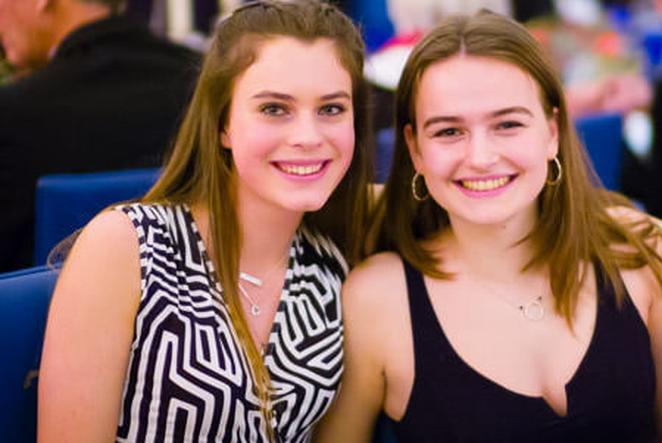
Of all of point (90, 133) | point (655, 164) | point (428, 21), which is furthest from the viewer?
point (428, 21)

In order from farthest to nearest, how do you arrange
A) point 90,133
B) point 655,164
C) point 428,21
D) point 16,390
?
point 428,21 → point 655,164 → point 90,133 → point 16,390

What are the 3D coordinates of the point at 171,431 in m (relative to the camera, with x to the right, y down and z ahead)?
(-0.23, 0.30, 1.69)

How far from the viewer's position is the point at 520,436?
1.73 meters

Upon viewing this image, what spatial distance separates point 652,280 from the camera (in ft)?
6.20

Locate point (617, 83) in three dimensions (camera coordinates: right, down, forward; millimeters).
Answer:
(894, -432, 3577)

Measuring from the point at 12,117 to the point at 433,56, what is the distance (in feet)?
3.68

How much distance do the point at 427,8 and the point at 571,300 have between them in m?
2.09

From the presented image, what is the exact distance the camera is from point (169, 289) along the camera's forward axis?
5.51ft

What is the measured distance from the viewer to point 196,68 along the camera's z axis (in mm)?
2186

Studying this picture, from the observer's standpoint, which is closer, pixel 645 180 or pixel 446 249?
pixel 446 249

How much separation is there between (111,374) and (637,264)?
2.82 ft

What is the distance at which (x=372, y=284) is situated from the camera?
1.82 meters

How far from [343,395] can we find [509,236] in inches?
14.6

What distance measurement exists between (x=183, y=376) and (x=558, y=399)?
0.57 m

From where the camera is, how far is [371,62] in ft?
12.4

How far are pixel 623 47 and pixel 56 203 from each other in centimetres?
244

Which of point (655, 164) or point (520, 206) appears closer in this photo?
point (520, 206)

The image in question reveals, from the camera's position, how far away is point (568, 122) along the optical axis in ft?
6.07

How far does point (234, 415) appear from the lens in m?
1.69

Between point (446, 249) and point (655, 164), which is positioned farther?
point (655, 164)

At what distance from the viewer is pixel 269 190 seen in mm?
1720

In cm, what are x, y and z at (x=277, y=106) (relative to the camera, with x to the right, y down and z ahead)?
(-8, -17, 175)
